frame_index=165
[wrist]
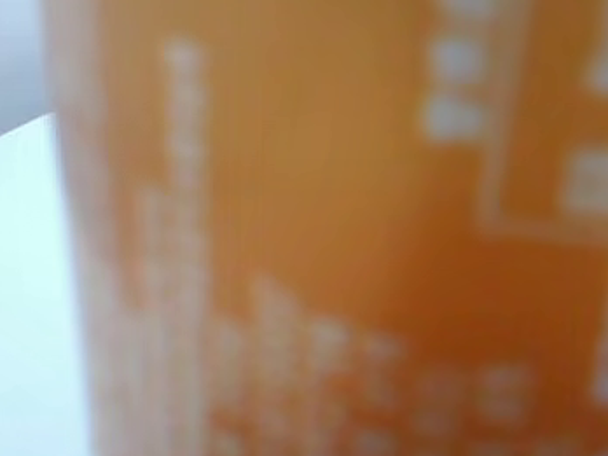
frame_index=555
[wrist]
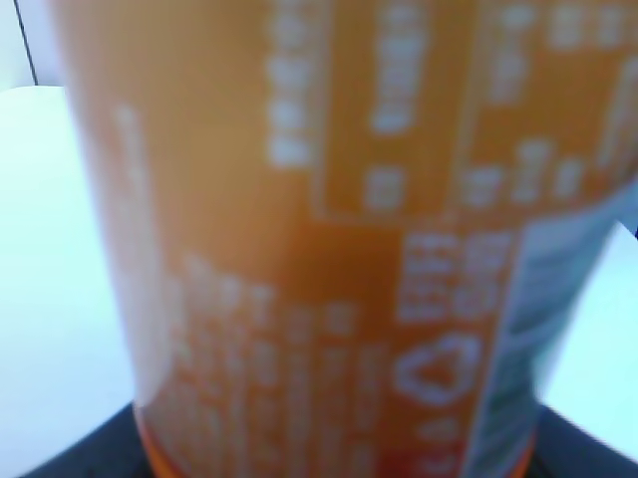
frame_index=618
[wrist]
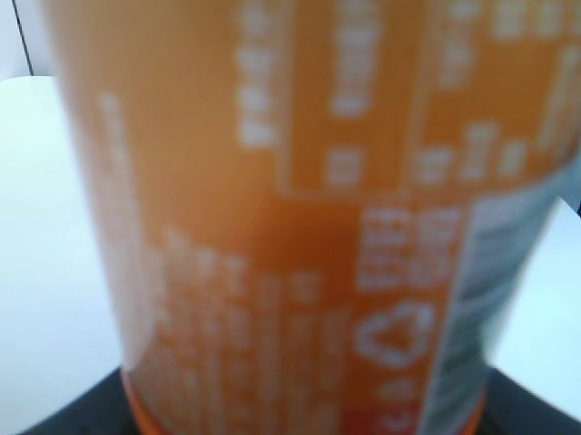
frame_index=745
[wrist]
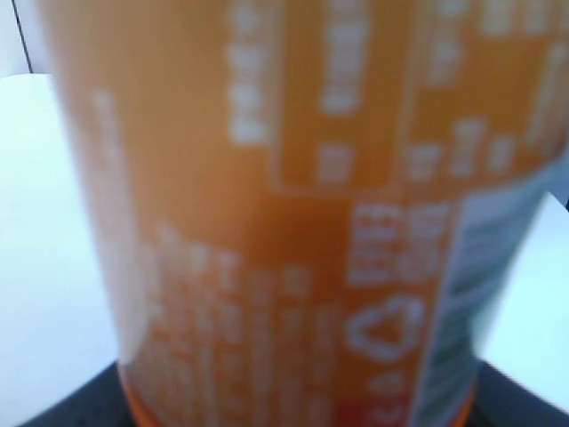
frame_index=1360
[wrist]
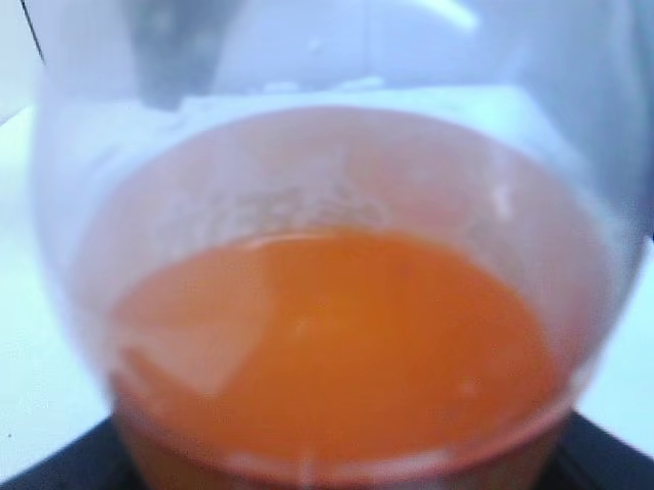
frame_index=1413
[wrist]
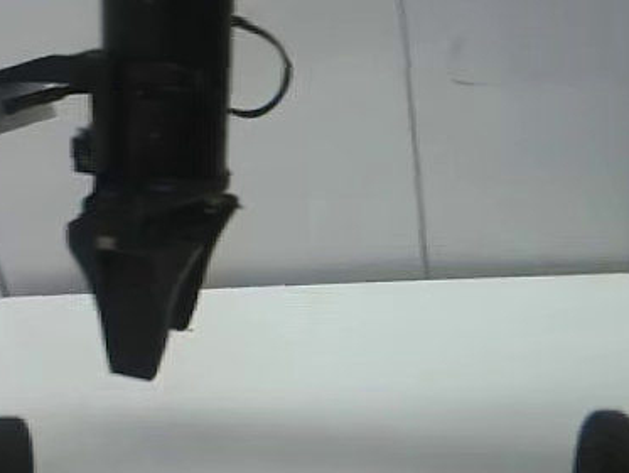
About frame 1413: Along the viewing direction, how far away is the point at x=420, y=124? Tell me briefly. The depth is 68.9 centimeters.
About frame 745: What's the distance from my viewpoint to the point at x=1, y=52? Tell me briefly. The depth is 60.5 centimeters.
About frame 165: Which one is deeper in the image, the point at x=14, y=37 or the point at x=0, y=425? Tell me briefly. I think the point at x=14, y=37.
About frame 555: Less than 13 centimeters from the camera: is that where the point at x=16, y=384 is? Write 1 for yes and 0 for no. 0
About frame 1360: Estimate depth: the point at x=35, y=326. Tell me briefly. The camera is 30.2 centimeters from the point at x=35, y=326.
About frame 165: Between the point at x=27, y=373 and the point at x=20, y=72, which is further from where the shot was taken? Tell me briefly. The point at x=20, y=72, by depth.
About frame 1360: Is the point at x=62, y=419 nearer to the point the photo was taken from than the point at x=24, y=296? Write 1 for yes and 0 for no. 1
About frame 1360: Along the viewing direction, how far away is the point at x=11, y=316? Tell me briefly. I'd say 30.9 centimeters.
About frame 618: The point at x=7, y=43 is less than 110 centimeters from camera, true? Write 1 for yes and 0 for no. 1
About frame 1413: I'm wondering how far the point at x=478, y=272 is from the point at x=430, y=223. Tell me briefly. Approximately 6.3 centimeters.
